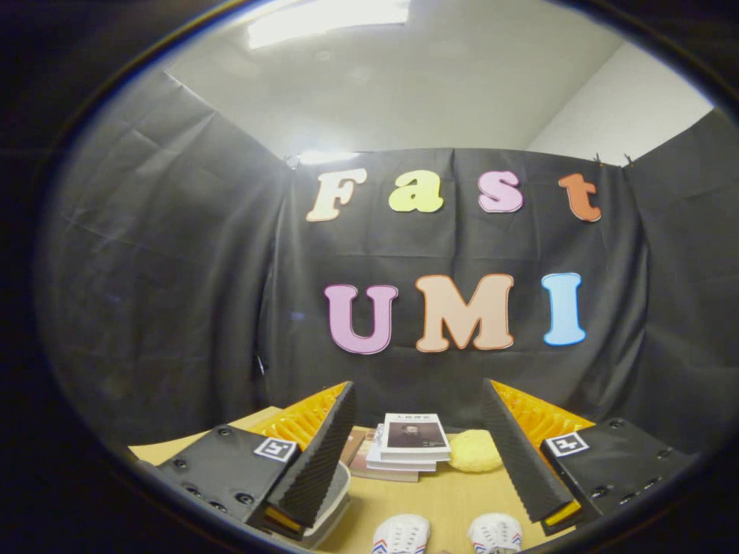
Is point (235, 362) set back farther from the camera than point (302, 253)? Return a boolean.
false
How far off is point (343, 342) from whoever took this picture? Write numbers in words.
one hundred one centimetres
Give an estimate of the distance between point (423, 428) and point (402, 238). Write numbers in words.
eighty-two centimetres
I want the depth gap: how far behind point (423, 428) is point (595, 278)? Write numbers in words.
fourteen centimetres
